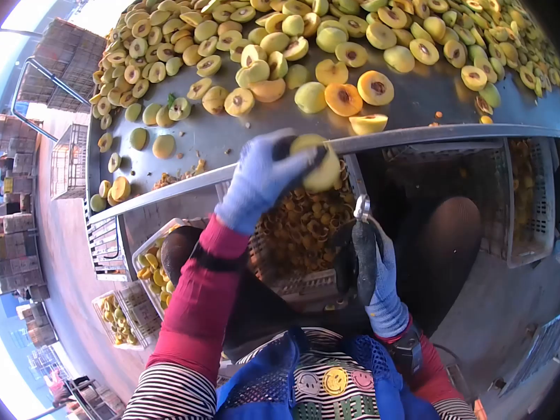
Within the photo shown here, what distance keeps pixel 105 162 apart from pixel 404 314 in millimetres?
873

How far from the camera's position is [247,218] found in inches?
9.08

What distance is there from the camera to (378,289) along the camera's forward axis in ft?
0.703

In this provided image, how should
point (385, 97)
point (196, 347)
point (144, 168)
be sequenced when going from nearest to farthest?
point (196, 347), point (385, 97), point (144, 168)

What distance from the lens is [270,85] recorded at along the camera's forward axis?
13.16 inches

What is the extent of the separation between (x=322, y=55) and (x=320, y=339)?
21.50 inches

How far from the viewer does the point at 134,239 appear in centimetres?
103.6

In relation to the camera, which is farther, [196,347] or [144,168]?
[144,168]

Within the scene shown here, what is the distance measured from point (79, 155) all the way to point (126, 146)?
0.567 meters

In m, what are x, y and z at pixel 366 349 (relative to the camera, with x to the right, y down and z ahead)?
(0.123, 0.191, 0.233)

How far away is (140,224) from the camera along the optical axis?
3.345 feet

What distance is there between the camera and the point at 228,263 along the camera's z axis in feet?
0.865

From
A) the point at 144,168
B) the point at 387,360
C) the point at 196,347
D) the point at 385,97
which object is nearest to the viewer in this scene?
the point at 387,360

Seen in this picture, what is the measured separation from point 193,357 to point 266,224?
1.713ft

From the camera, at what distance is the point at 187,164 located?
1.389 feet

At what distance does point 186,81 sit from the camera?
439mm

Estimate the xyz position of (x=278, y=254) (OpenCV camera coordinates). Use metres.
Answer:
(-0.006, 0.152, 0.726)

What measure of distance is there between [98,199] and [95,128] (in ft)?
0.905

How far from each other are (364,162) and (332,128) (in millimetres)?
317

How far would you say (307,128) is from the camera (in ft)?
1.155

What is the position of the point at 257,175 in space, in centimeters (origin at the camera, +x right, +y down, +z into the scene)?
(-2.3, -3.6, 22.3)

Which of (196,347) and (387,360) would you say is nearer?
(387,360)
